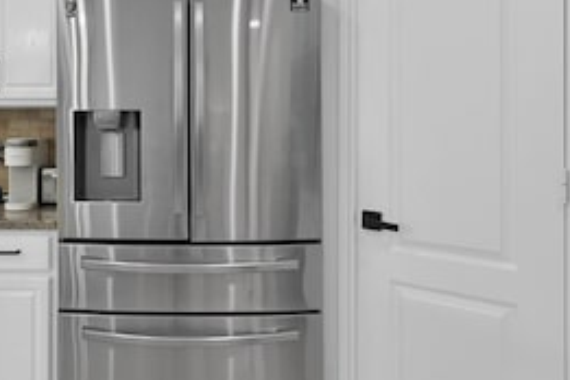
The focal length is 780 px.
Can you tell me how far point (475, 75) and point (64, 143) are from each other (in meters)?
1.39

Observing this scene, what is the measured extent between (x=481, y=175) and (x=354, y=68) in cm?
59

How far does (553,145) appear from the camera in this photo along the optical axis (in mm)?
2362

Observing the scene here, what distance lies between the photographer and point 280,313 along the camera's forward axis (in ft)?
9.31

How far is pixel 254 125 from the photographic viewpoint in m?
2.76

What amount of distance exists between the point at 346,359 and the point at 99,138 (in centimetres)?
117

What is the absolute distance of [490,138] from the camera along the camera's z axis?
2.49 m

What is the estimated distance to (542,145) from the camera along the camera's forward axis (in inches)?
93.8

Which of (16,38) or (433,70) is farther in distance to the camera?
(16,38)

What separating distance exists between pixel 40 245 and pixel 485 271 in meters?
1.65

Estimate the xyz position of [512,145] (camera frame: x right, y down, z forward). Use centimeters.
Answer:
(66, -14, 245)

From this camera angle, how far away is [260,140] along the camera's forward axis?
109 inches

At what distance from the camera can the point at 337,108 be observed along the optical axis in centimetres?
285

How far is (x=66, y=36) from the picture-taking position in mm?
2695

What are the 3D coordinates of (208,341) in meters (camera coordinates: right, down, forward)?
(-0.27, 0.52, 2.77)

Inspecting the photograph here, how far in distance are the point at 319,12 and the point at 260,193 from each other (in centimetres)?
68

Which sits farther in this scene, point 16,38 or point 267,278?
point 16,38

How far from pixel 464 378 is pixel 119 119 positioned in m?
1.41

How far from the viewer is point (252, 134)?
9.05ft

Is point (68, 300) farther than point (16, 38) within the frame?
No

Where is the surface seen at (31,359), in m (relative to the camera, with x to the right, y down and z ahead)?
(-1.00, 0.67, 3.04)
